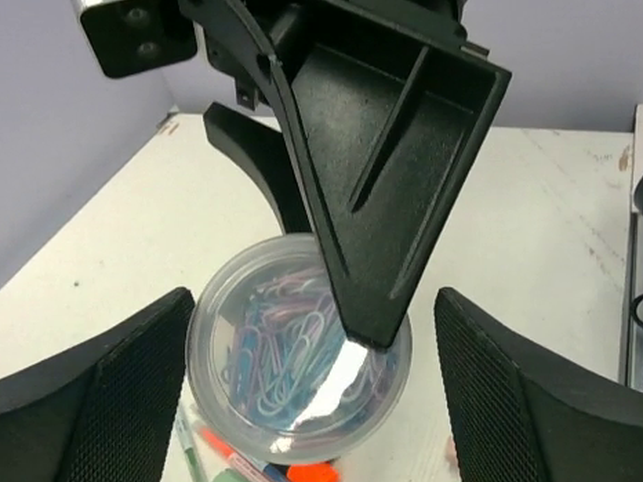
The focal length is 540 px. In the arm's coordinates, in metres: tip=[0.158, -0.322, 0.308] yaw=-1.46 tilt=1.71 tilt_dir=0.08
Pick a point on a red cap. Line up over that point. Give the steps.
Red cap: pixel (319, 479)
Where the gripper would land: (308, 325)
Gap right in the picture: about -0.068 m (measured in the arm's xy plane; from this camera angle, the point appears right of the landing spot)
Gap up in the picture: about 0.093 m (measured in the arm's xy plane; from this camera angle, the point appears below the landing spot)
Picture right, in the arm's axes = (cos(yaw), sin(yaw)) = (cos(-1.46), sin(-1.46)) = (0.111, -0.994)
Picture up, in the arm's axes = (-sin(yaw), cos(yaw)) = (0.994, 0.111)
Move = gap right * picture right + gap up * picture up = -0.068 * (0.111, -0.994) + 0.093 * (0.994, 0.111) = (0.085, 0.078) m
Target = tip + move = (0.158, -0.322) + (0.085, 0.078) = (0.243, -0.244) m
Length of the move = sqrt(0.085^2 + 0.078^2) = 0.115 m
Lined up before the move (within 0.02 m)? 0.115 >= 0.02, so no
